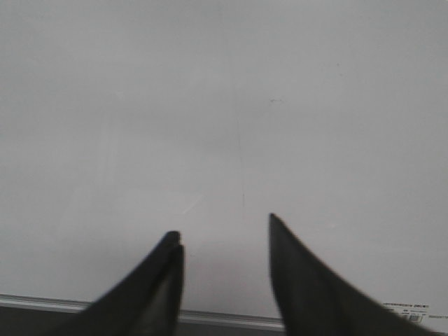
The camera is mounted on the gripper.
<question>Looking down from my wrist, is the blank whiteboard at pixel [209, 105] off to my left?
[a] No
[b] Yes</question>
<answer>b</answer>
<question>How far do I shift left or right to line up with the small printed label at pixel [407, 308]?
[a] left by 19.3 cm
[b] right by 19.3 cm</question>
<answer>b</answer>
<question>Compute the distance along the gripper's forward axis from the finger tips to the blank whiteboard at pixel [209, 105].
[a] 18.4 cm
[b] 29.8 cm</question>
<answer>a</answer>
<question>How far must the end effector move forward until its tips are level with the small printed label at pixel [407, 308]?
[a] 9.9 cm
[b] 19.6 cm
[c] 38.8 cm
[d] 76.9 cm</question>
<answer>b</answer>
